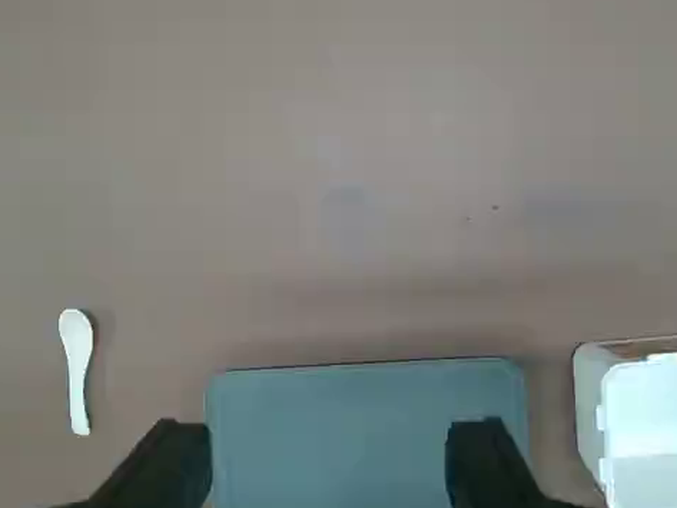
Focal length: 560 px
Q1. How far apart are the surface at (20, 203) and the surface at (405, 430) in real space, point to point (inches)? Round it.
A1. Approx. 19 in

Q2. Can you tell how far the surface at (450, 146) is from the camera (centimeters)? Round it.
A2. Approx. 58 cm

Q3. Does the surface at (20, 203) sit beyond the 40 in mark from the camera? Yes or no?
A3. No

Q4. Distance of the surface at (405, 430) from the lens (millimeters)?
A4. Approx. 603 mm

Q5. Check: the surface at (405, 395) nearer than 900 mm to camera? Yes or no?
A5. Yes

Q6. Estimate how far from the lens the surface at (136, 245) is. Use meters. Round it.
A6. Approx. 0.62 m

